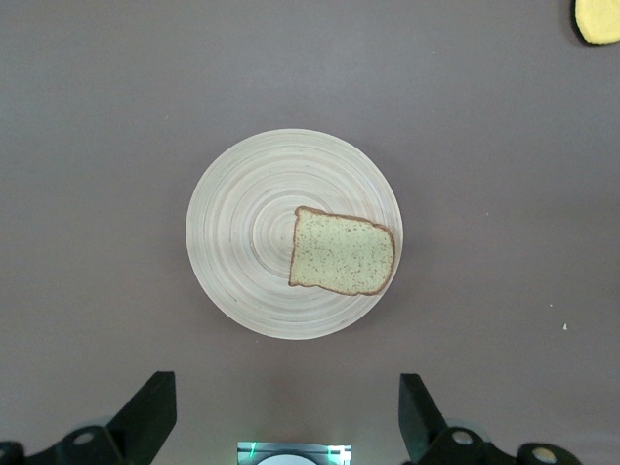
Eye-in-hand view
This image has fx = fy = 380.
Query: Less than 20 inches from the camera: is that where the point at column 372, row 395 is? True or false?
Result: false
Query: From the plate @ column 252, row 242, how far is the point at column 596, row 114? Spell it out.
Result: twenty inches
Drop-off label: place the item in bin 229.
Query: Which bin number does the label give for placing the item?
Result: Bin 229
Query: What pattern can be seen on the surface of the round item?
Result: It has concentric, swirling rings in cream and pale grey tones.
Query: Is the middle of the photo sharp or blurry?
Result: Sharp
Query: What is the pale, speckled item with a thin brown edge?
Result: It is a slice of bread.
Query: From where this photo was taken, how far away is the point at column 225, row 356? Spell it out.
Result: twenty-four inches
Query: What is the depth value of the plate @ column 252, row 242? Spell it out.
Result: twenty-two inches
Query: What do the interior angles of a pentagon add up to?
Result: The interior angles of a pentagon add up to 540 degrees.
